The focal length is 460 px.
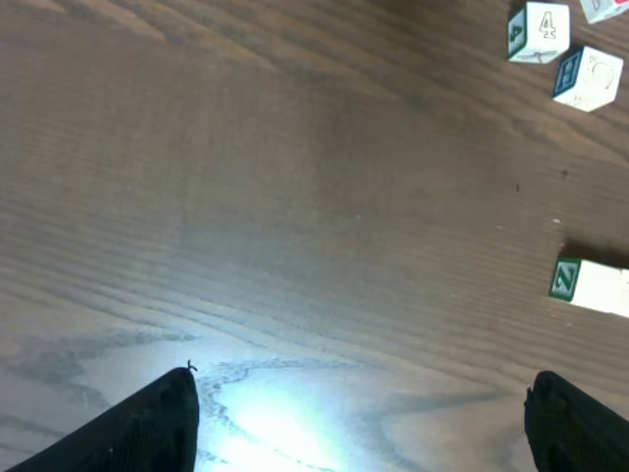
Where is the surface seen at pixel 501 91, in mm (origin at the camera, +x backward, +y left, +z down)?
(-314, -133, -104)

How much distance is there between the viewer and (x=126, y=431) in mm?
73

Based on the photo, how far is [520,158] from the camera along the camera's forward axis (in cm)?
31.5

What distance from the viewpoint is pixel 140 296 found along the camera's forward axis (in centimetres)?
30.6

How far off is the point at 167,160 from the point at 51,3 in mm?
120

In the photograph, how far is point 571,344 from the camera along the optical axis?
1.040 feet

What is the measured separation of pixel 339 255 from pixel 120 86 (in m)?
0.177

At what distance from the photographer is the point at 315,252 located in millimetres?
310

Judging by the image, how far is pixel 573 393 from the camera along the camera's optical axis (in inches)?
3.01

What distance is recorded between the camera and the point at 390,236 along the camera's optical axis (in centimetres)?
31.2

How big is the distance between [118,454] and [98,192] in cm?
26.4

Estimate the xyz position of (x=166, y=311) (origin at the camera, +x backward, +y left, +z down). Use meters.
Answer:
(-0.306, 0.094, 0.048)

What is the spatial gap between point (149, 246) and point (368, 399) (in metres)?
0.176

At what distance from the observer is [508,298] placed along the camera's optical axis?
0.315 meters

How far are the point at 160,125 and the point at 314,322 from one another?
6.41 inches

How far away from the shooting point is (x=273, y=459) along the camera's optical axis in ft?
1.017

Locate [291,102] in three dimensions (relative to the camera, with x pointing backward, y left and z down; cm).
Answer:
(-30.9, 1.4, -8.9)

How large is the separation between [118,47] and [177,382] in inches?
10.94
